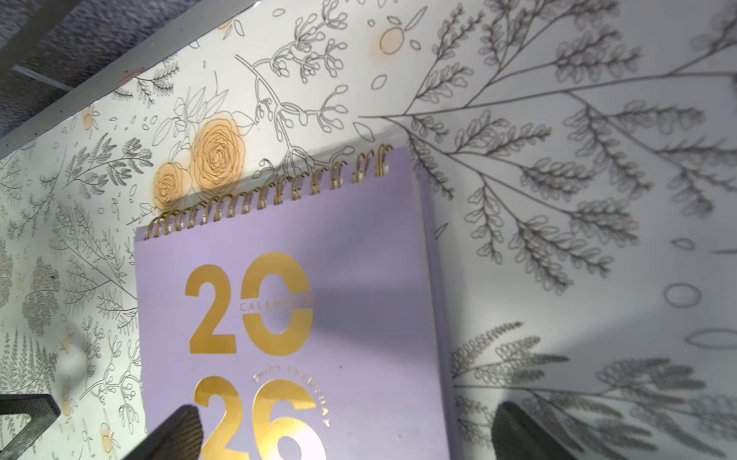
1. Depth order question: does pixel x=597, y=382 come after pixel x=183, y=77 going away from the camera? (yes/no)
No
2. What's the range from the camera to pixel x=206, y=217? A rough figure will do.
139 mm
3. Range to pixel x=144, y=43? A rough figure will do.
211 mm
